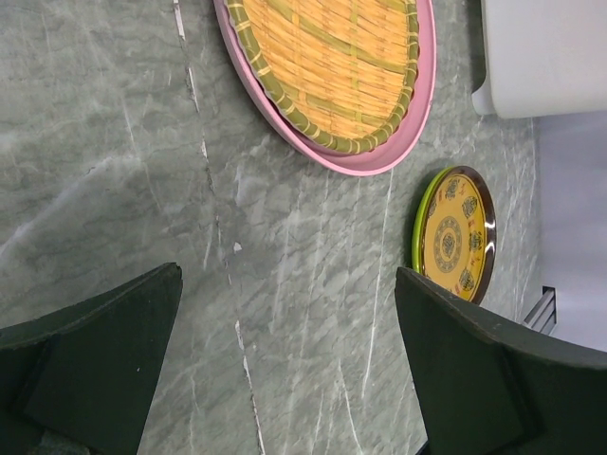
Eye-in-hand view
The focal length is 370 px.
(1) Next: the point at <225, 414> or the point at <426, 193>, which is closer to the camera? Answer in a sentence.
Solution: In the depth comparison of the point at <225, 414> and the point at <426, 193>, the closer one is the point at <225, 414>.
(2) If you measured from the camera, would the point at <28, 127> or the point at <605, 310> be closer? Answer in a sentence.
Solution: Weighing the point at <28, 127> against the point at <605, 310> for camera distance, the nearer is the point at <28, 127>.
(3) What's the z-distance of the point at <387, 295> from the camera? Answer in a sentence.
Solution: The point at <387, 295> has a depth from the camera of 0.314 meters.
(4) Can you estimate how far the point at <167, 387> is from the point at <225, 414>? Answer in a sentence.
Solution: The real-world distance between the point at <225, 414> and the point at <167, 387> is approximately 0.043 meters.
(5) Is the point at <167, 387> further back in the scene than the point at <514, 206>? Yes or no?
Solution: no
